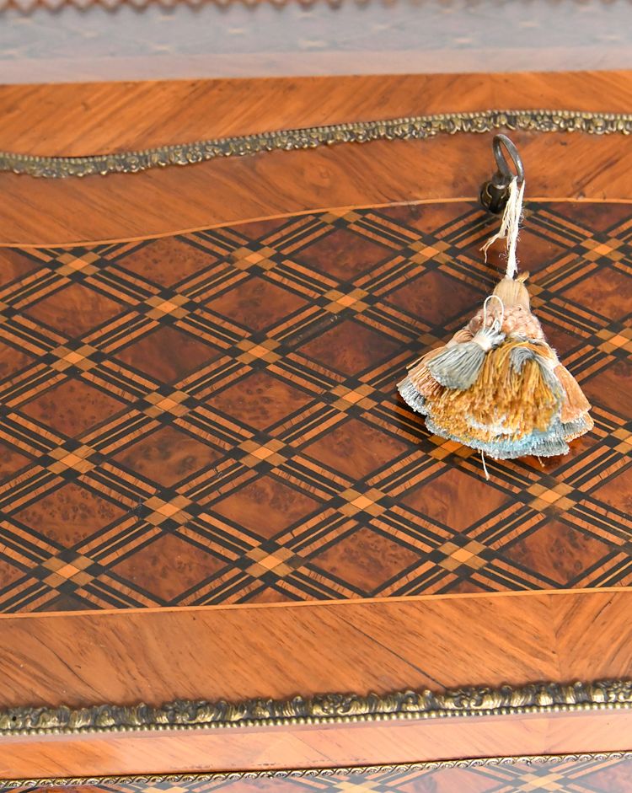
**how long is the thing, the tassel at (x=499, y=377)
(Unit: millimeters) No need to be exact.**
approximately 111 mm

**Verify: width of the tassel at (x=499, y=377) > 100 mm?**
no

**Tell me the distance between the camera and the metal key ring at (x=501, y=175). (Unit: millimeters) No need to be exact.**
approximately 793 mm

